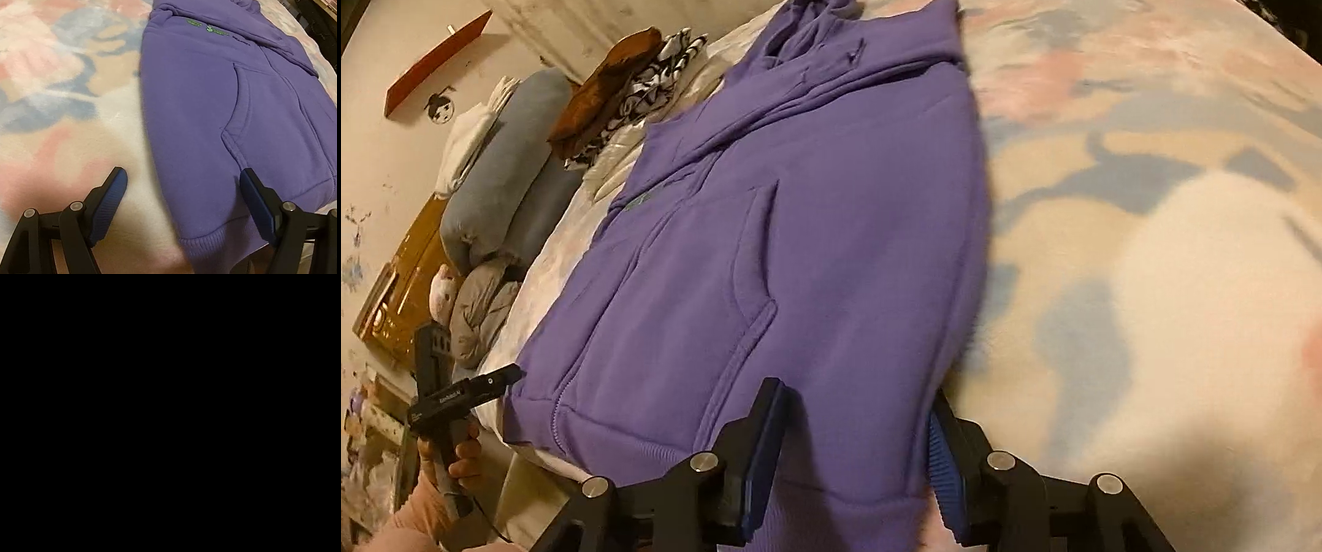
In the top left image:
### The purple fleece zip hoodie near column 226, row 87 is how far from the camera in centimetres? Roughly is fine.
20 cm.

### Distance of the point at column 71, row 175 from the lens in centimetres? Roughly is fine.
12 cm.

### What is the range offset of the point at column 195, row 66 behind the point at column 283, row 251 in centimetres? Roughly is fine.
16 cm.

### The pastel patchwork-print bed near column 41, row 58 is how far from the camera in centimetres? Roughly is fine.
15 cm.

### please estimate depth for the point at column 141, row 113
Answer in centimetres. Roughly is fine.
16 cm.

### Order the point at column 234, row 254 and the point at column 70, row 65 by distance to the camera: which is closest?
The point at column 234, row 254.

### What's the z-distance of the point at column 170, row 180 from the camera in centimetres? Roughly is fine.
13 cm.

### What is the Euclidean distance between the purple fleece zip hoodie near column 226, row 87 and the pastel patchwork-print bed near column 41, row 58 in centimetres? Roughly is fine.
22 cm.

